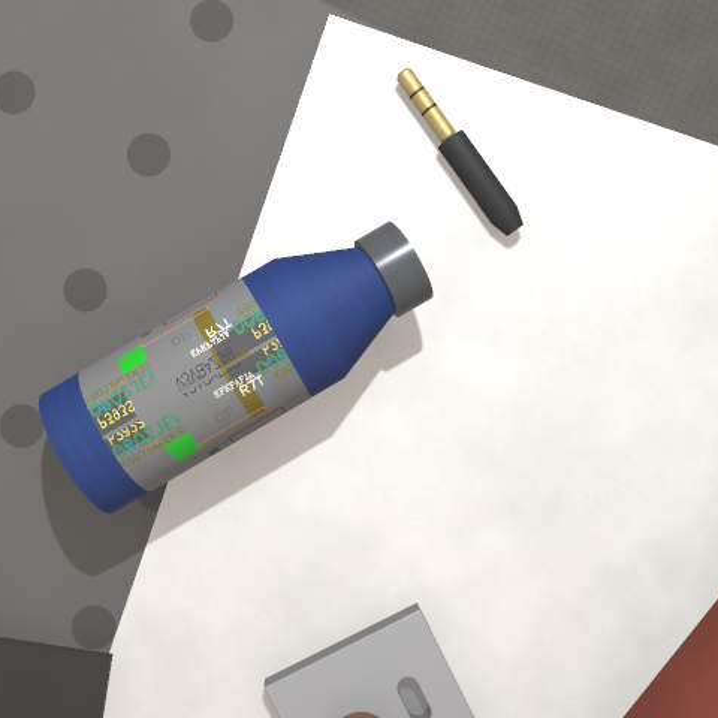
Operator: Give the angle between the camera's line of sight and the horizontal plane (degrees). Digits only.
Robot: 85
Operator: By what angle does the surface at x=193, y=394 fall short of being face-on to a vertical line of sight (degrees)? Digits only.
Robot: 8
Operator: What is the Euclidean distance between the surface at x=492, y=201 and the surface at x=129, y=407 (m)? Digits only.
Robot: 0.147
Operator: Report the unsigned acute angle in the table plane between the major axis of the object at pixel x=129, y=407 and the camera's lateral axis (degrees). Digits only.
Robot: 30
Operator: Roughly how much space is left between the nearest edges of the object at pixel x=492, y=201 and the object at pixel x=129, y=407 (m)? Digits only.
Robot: 0.036
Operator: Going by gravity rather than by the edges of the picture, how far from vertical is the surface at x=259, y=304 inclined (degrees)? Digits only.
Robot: 62
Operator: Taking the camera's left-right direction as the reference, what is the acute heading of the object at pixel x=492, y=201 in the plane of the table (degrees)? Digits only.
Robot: 55
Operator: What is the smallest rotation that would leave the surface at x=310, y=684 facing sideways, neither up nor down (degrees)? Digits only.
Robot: 90
